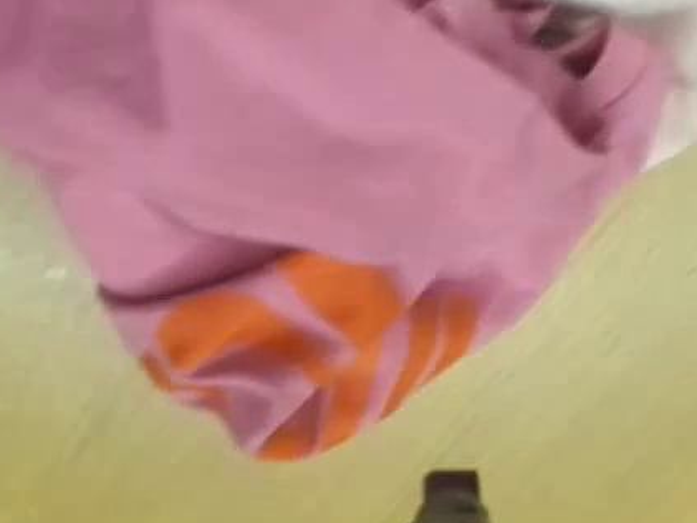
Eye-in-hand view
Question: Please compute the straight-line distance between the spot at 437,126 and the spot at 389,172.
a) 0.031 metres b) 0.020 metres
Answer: b

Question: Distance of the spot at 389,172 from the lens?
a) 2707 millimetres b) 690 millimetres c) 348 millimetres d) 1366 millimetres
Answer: c

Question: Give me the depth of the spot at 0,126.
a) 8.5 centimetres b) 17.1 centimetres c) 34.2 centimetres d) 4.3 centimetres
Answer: c

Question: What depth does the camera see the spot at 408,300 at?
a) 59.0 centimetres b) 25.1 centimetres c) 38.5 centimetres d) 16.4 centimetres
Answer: c

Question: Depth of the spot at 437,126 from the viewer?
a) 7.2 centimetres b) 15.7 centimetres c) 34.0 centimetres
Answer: c

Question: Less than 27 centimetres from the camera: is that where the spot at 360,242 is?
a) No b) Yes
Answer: a

